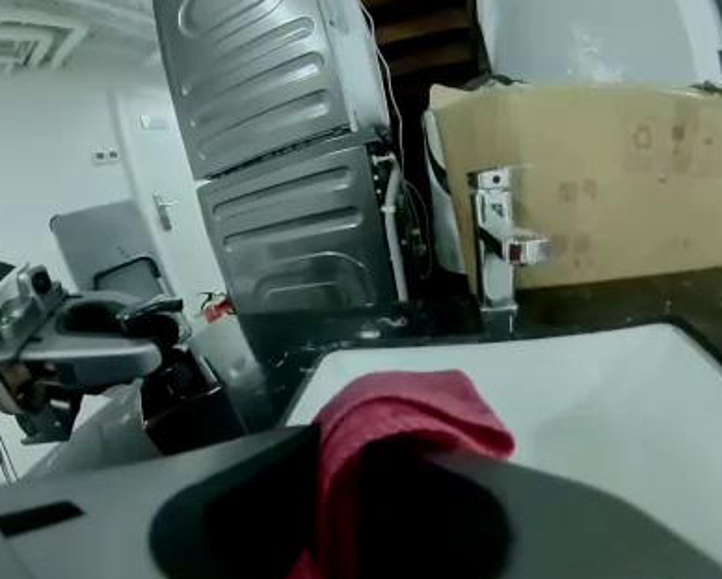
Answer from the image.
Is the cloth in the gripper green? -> No, it's pinkish red.
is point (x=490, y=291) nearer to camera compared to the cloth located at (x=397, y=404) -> nope
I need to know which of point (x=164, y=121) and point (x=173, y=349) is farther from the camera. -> point (x=164, y=121)
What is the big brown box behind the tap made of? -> It seems to be made of cardboard.
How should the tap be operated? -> Move its lever gently.
